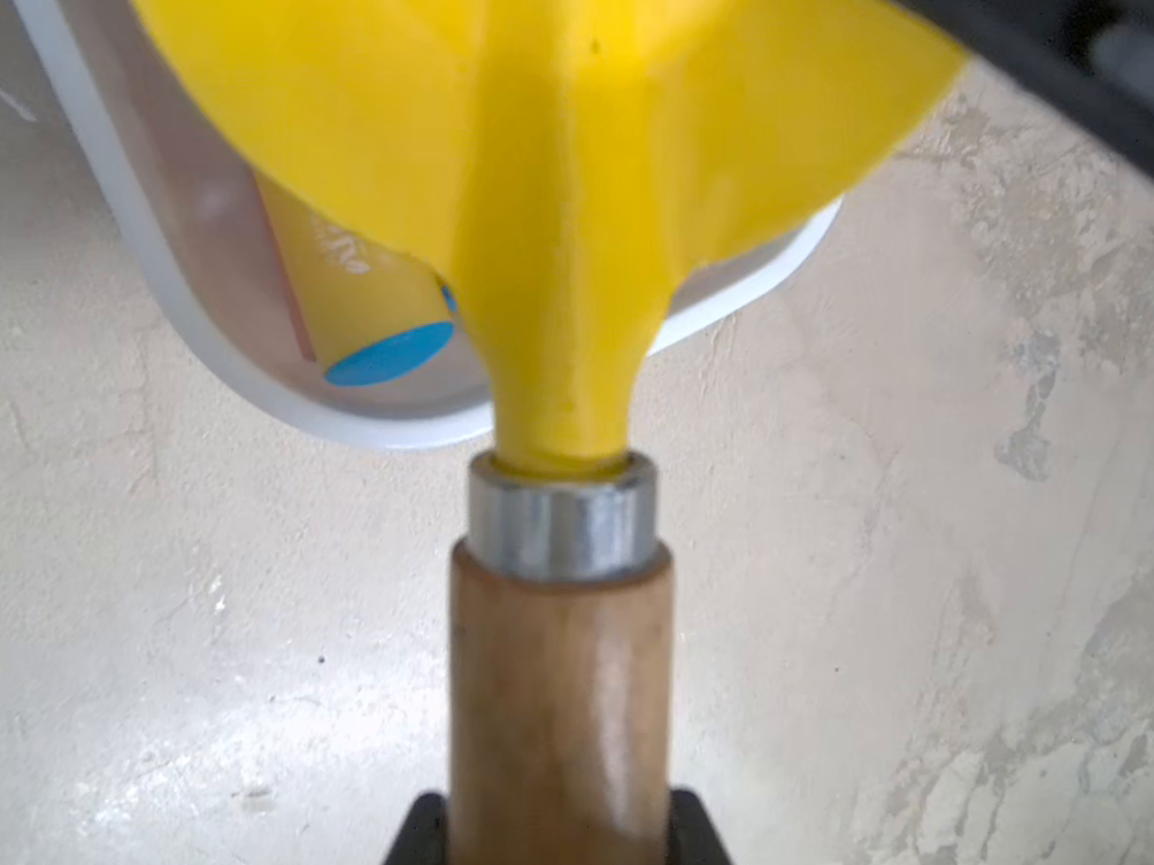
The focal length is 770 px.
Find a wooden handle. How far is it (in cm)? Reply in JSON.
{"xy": [561, 654], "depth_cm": 6.4}
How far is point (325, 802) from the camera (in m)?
0.22
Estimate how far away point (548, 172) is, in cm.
6.3
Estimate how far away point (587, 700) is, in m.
0.06
